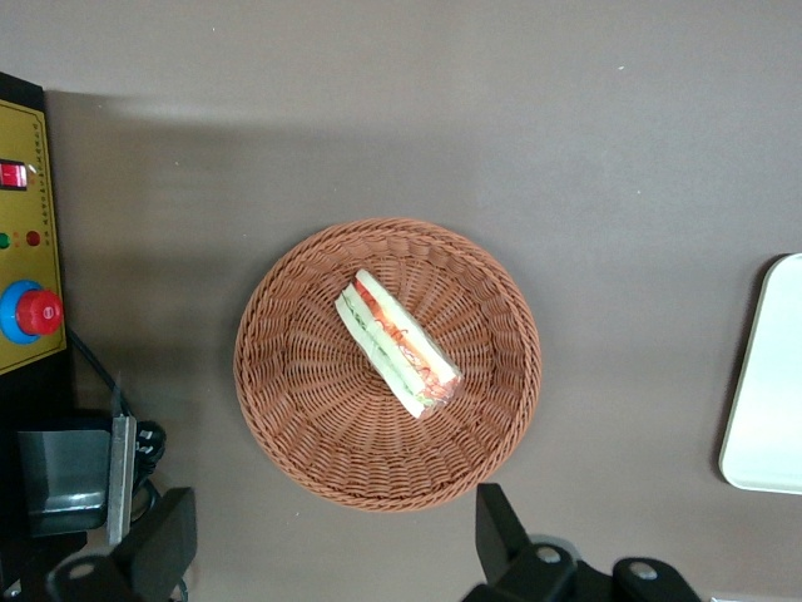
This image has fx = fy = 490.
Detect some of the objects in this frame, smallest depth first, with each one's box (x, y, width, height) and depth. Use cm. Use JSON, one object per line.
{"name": "wrapped sandwich", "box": [336, 270, 126, 148], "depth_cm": 39.5}
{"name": "yellow control box", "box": [0, 100, 66, 274], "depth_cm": 43.1}
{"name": "brown wicker basket", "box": [234, 219, 307, 293], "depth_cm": 51.2}
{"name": "white tray", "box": [721, 253, 81, 241], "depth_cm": 53.9}

